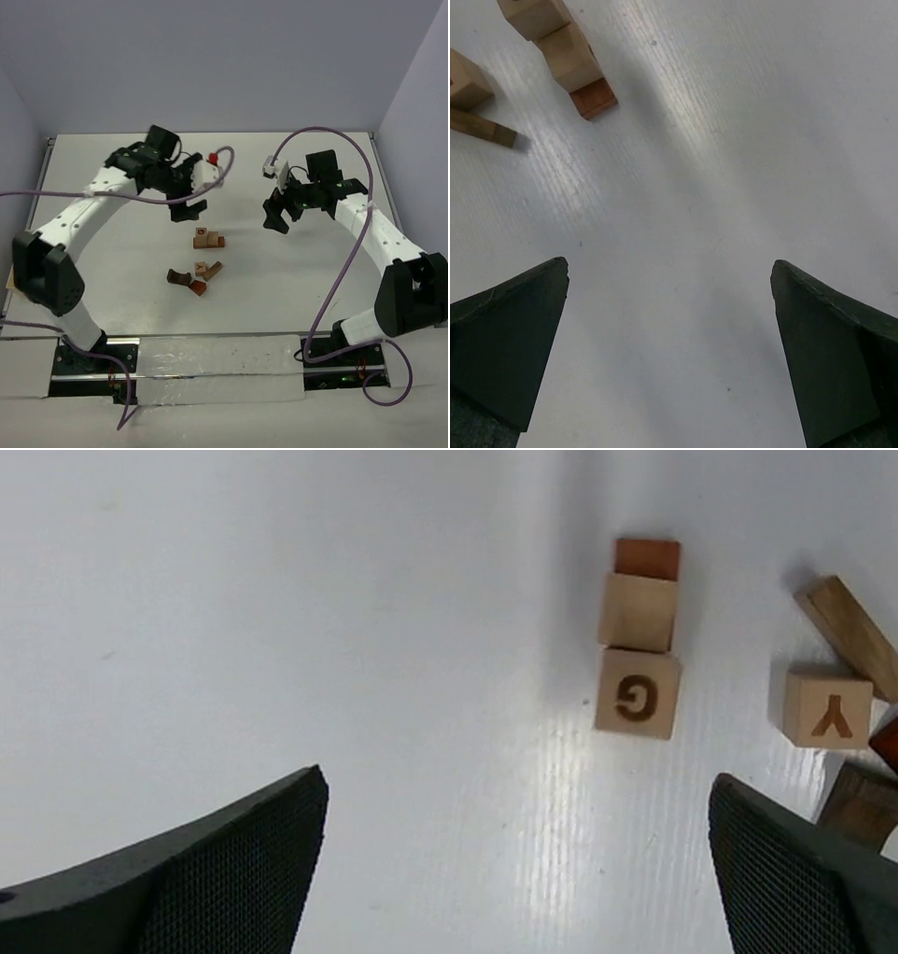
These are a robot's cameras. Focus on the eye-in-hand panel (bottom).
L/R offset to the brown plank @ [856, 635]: Right 13.5 centimeters
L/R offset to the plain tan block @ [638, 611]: Right 4.4 centimeters
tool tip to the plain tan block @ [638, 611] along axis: 12.0 centimeters
